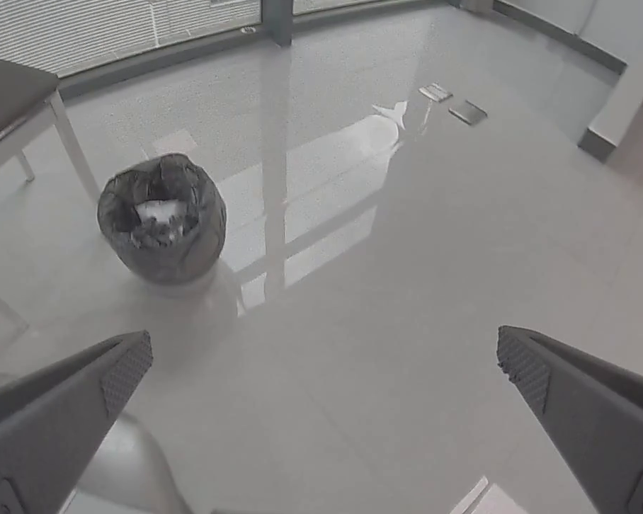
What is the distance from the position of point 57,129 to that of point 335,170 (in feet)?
2.439

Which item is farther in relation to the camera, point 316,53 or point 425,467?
point 316,53

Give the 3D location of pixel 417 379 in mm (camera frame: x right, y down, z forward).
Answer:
(196, 262, 764)

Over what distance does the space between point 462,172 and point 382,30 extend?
112.5 centimetres

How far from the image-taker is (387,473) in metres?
0.662

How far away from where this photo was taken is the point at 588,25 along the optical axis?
1.760 m

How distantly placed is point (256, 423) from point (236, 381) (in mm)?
90

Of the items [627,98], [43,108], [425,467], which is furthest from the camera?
[627,98]

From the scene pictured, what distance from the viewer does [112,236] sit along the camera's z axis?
61.1 centimetres

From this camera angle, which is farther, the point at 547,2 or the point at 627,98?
the point at 547,2

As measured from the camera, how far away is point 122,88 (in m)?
1.204

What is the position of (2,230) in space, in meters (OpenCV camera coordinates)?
(-0.877, -0.016, 0.821)

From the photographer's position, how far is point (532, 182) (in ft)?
3.679

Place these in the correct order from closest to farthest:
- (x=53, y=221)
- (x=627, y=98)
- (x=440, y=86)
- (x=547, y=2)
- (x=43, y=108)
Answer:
1. (x=43, y=108)
2. (x=53, y=221)
3. (x=627, y=98)
4. (x=440, y=86)
5. (x=547, y=2)

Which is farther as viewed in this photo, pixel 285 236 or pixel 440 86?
pixel 440 86

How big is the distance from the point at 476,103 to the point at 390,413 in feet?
4.121

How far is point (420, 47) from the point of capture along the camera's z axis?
5.338 feet

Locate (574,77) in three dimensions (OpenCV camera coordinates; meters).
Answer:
(1.483, -0.941, 1.658)

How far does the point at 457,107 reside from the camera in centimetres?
132.9

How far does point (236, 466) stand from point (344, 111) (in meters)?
1.115

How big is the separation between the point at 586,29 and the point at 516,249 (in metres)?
2.078

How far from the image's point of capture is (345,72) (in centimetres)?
139.8

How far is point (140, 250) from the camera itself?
0.597 meters
